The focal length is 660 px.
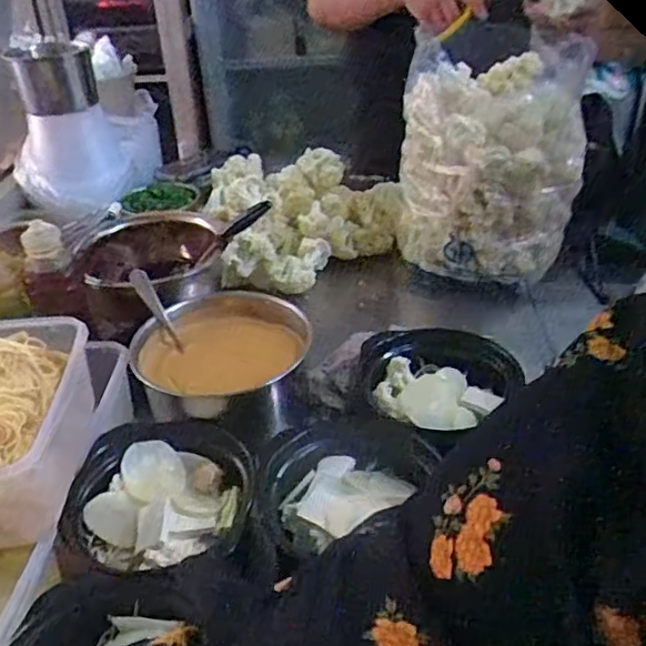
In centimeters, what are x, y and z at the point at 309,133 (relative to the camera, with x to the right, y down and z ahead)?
(-5.6, -76.5, 268.4)

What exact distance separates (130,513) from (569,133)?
2.402 ft

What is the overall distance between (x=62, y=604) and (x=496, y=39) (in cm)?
91.2

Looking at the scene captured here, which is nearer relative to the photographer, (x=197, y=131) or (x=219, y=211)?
(x=219, y=211)

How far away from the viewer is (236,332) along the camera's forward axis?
809mm

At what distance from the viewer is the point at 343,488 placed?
2.059 feet

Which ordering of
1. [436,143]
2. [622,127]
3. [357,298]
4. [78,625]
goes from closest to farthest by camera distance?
[78,625]
[436,143]
[357,298]
[622,127]

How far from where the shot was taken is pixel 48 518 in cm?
54.8

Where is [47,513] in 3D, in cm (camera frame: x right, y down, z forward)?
(-22.7, 15.7, 54.6)

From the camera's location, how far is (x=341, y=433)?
66.7 cm

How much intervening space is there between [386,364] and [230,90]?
1.968 meters

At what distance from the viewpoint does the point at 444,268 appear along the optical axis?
3.235 feet

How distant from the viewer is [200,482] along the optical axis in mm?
653

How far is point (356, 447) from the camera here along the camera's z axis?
2.167 feet

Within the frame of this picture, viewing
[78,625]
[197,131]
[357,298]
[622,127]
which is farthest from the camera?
[197,131]

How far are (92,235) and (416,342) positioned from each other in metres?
0.529

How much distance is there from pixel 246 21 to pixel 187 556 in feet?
6.294

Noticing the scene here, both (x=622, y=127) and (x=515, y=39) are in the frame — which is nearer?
(x=515, y=39)

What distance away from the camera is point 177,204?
43.51 inches

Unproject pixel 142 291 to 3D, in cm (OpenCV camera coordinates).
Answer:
(-21.3, -3.7, 78.2)

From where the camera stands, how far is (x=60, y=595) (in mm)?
537

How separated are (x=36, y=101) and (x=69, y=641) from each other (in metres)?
0.830

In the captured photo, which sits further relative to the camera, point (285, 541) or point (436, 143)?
point (436, 143)
